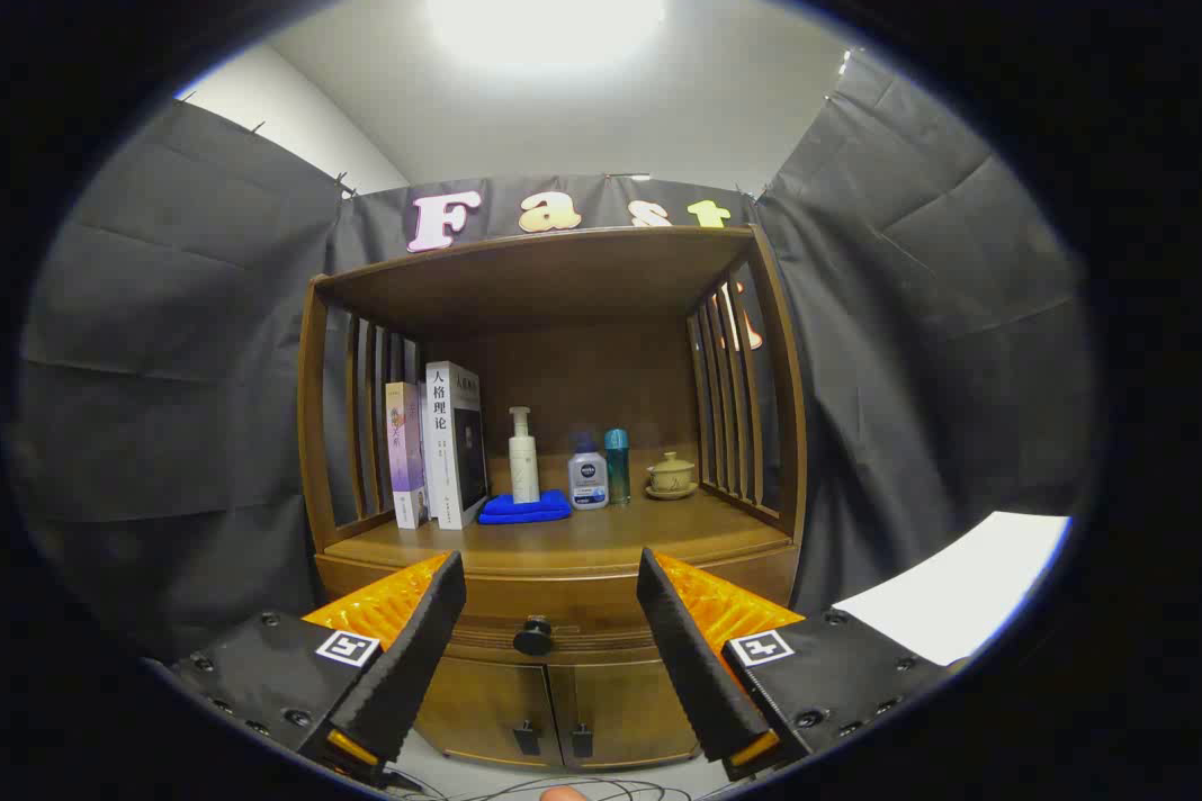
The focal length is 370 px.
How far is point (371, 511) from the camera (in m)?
0.492
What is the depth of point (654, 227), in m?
0.362
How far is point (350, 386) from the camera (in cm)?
46.5
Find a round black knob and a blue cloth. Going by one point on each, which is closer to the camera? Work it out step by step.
Round black knob: pixel (532, 641), depth ~ 30.2 cm
Blue cloth: pixel (502, 512), depth ~ 51.7 cm
Comparison: 30.2 < 51.7
Closer to the camera: round black knob
